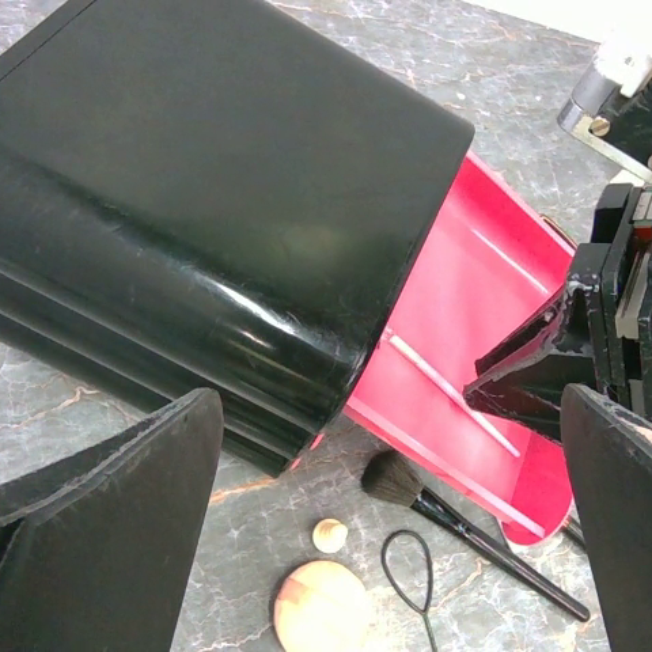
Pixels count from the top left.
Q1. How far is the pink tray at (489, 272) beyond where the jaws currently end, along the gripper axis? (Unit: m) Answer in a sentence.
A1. Moving straight along its axis, the tool tip reaches the level of the pink tray after 0.176 m.

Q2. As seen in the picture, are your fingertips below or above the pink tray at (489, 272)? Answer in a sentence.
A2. In the picture, the fingertips are below the pink tray at (489, 272).

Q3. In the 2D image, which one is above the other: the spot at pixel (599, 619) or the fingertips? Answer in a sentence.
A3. The fingertips appear above the spot at pixel (599, 619) in the 2D image.

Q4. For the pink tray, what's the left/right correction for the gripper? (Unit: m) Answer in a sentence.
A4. The left/right displacement of the pink tray relative to the tool tip is 0.061 m to the right.

